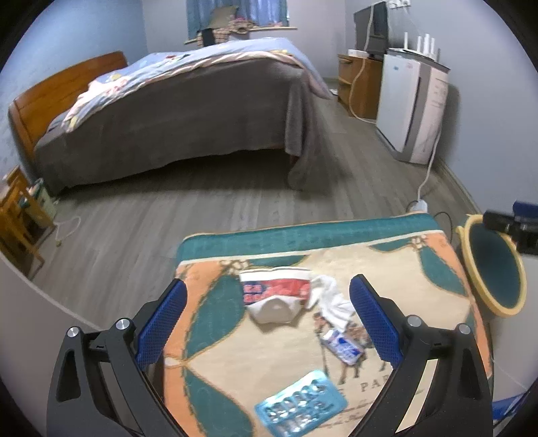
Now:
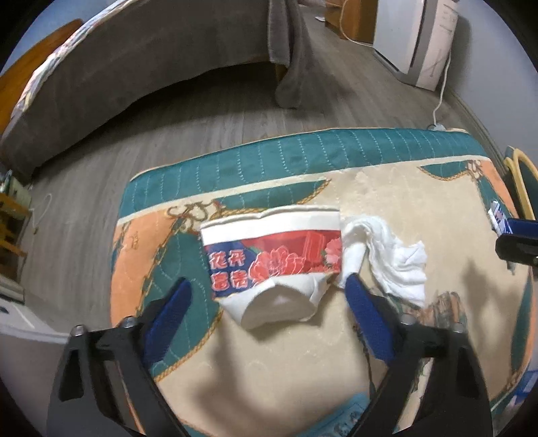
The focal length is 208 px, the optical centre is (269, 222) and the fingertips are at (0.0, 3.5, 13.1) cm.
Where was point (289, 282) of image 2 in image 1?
[282, 298]
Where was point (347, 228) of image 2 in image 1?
[313, 280]
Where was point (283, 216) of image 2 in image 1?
[282, 271]
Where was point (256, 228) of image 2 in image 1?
[268, 275]
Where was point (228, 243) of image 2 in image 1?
[254, 281]
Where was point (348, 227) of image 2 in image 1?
[313, 279]
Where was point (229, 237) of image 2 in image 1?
[254, 279]
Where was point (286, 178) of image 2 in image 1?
[285, 252]
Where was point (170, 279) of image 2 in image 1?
[217, 298]
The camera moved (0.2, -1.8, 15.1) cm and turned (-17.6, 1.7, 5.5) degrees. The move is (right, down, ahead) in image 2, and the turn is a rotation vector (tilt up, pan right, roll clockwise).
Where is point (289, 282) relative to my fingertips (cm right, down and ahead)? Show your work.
Same point in image 1: (282, 298)
Lens distortion: small
Corrected for the turn = (282, 298) rotated by (17.6, -1.7, -5.5) degrees = (279, 230)
Disparity in y = 230 - 282 = -52 px
Pixels from centre = 230 - 222 = 8 px
Depth = (focal length * move down - pixels from centre * move ahead) / disparity = (208 * (-1.8) - 8 * 15.1) / (-52) = (-374.4 - 120.8) / (-52) = -495.2 / (-52) = 9.5 cm
Right of the camera ~ 0.9 cm
Down from the camera ~ 2.9 cm
Offset = (right, down, depth) - fingertips = (0.9, 2.9, 9.5) - (0.0, 3.5, 13.1) = (0.9, -0.6, -3.6) cm
Between the fingers? maybe
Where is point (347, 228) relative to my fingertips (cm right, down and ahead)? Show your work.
Same point in image 1: (313, 280)
Lens distortion: small
Corrected for the turn = (313, 280) rotated by (17.6, -1.7, -5.5) degrees = (307, 211)
Disparity in x = 307 - 347 = -40 px
Pixels from centre = 307 - 269 = 38 px
Depth = (focal length * move right - pixels from centre * move ahead) / disparity = (208 * 0.2 - 38 * 15.1) / (-40) = (41.6 - 573.8) / (-40) = -532.2 / (-40) = 13.3 cm
Right of the camera ~ 5.3 cm
Down from the camera ~ 0.4 cm
Offset = (right, down, depth) - fingertips = (5.3, 0.4, 13.3) - (0.0, 3.5, 13.1) = (5.3, -3.1, 0.2) cm
Between the fingers? no
